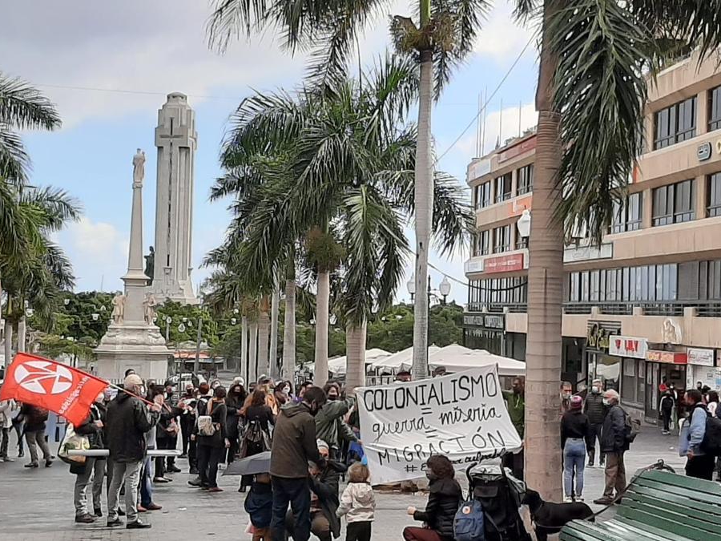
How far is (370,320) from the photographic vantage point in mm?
23032

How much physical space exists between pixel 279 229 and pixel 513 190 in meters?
35.5

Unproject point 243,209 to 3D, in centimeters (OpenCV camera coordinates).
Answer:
(-354, -184, 3502)

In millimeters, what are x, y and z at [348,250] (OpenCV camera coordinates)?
(-226, -391, 22636)

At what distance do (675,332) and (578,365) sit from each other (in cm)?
1595

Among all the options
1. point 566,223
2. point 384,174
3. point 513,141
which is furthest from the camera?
point 513,141

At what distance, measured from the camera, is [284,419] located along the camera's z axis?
10737 millimetres

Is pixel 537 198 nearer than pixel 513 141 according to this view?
Yes

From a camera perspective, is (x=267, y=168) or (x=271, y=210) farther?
(x=267, y=168)

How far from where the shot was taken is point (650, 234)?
42.1 m

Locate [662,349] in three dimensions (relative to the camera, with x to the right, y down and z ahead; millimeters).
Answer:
(10902, 2860, 41519)

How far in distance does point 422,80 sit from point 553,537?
1007cm

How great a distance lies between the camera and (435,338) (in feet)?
226

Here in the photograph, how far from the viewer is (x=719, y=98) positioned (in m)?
37.3

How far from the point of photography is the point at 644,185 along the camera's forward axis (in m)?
42.7

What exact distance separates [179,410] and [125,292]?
118 ft

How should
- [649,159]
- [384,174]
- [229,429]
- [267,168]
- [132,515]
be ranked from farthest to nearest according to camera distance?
[649,159] → [267,168] → [384,174] → [229,429] → [132,515]

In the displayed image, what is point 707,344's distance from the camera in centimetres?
3745

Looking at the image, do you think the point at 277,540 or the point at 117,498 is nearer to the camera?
the point at 277,540

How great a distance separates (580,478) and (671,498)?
713 cm

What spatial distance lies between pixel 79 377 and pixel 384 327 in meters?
53.9

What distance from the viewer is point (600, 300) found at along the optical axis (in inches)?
1970

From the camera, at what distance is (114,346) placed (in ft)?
181
